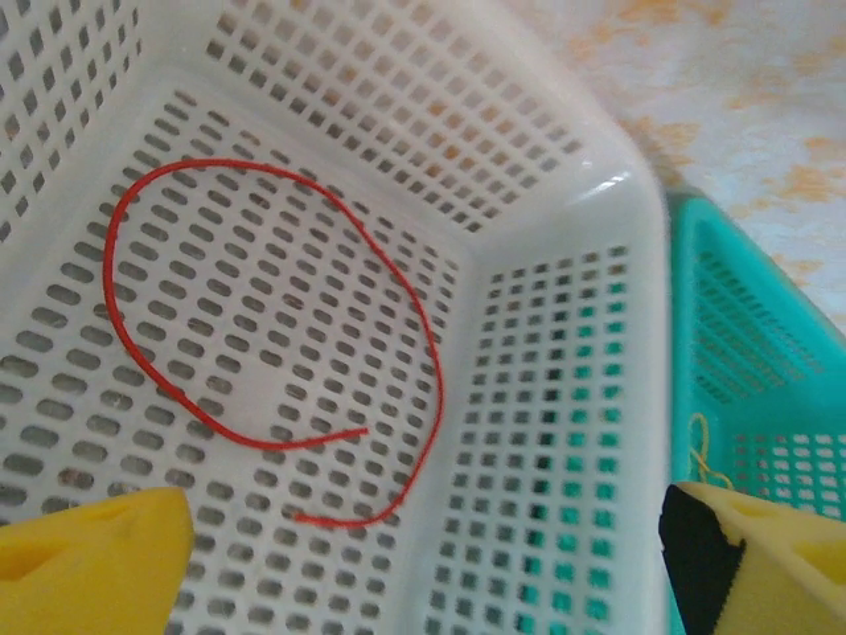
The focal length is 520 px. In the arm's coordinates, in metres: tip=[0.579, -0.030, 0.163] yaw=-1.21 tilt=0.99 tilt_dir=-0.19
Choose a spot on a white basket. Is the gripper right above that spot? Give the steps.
White basket: at (495, 181)
Spot straight below the gripper: (204, 508)
Offset right in the picture ≈ 0.113 m
Offset up in the picture ≈ 0.161 m
Picture right, in the arm's axes = (cos(yaw), sin(yaw)) = (cos(-1.21), sin(-1.21)) = (0.353, -0.936)
Picture up, in the arm's axes = (-sin(yaw), cos(yaw)) = (0.936, 0.353)
Move = offset right × picture right + offset up × picture up = 0.113 × (0.353, -0.936) + 0.161 × (0.936, 0.353) = (0.191, -0.049) m
Goal = tip + move = (0.579, -0.030) + (0.191, -0.049) = (0.770, -0.079) m
Distance to move = √(0.191² + (-0.049)²) = 0.197 m
Lined up (within 0.02 m)? 0.197 ≥ 0.02, so no
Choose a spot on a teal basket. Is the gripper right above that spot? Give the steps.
Teal basket: at (759, 357)
Spot straight below the gripper: (204, 508)
Offset right in the picture ≈ 0.360 m
Offset up in the picture ≈ 0.101 m
Picture right, in the arm's axes = (cos(yaw), sin(yaw)) = (cos(-1.21), sin(-1.21)) = (0.353, -0.936)
Picture up, in the arm's axes = (-sin(yaw), cos(yaw)) = (0.936, 0.353)
Move = offset right × picture right + offset up × picture up = 0.360 × (0.353, -0.936) + 0.101 × (0.936, 0.353) = (0.222, -0.301) m
Goal = tip + move = (0.579, -0.030) + (0.222, -0.301) = (0.801, -0.331) m
Distance to move = √(0.222² + (-0.301)²) = 0.374 m
Lined up (within 0.02 m)? 0.374 ≥ 0.02, so no
